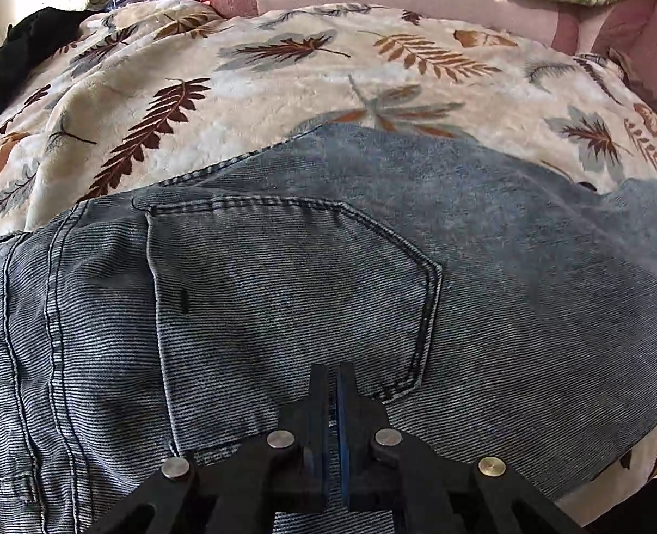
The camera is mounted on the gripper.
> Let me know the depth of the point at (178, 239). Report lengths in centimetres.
roughly 12.9 centimetres
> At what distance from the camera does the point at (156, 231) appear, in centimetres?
roughly 12.7 centimetres
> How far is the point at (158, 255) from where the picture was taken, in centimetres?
roughly 12.1 centimetres
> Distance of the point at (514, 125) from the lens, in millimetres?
roughly 271 millimetres
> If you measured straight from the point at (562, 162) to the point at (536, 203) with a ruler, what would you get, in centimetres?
roughly 12.3 centimetres
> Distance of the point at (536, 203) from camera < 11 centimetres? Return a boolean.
false
